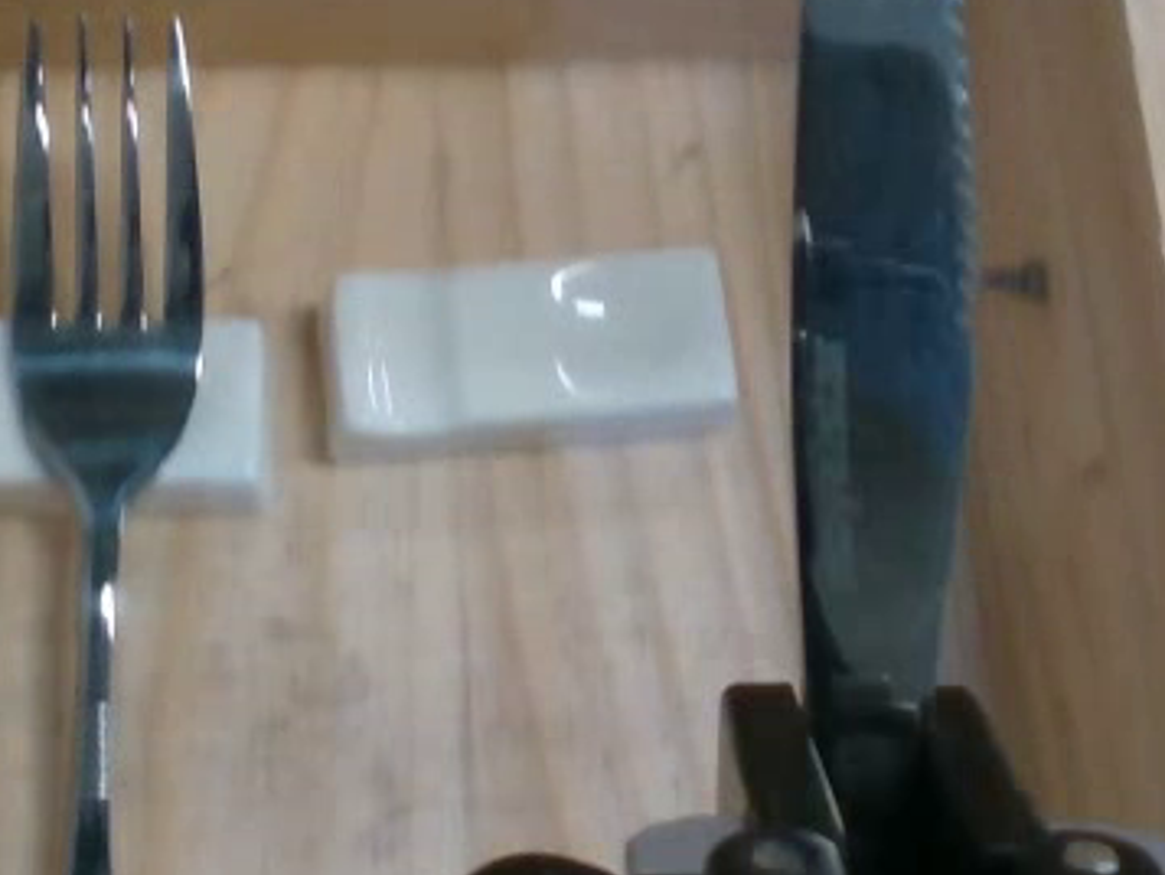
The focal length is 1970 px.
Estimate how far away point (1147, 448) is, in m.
0.315
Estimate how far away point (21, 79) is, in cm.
38.1
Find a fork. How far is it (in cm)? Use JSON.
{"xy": [102, 380], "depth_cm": 35.2}
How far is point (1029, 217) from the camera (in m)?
0.359
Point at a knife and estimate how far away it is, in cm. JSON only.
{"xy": [885, 279], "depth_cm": 17.1}
